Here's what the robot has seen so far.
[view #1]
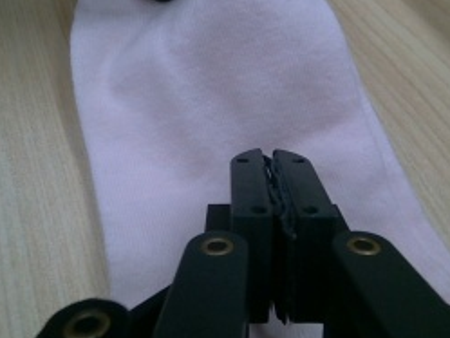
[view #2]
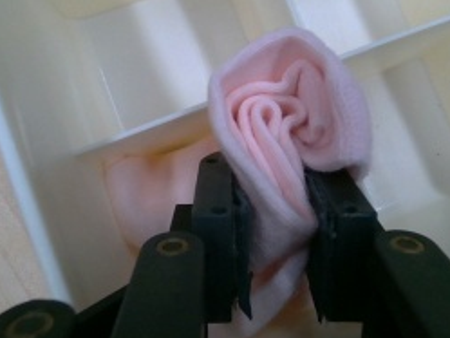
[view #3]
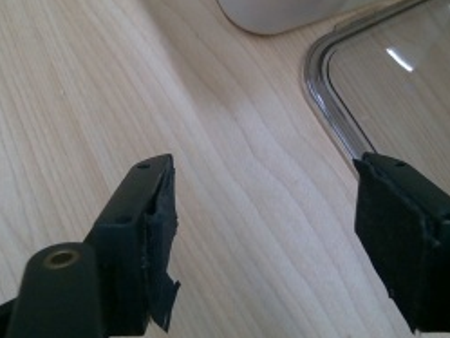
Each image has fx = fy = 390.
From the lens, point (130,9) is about 8.0 in away.
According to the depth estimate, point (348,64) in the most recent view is 8.5 in from the camera.
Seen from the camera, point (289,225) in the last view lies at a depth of 7.5 in.
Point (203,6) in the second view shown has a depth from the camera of 5.8 in.
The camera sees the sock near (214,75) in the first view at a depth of 3.9 in.
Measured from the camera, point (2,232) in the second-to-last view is 5.5 in away.
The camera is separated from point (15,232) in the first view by 4.3 in.
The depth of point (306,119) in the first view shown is 4.0 in.
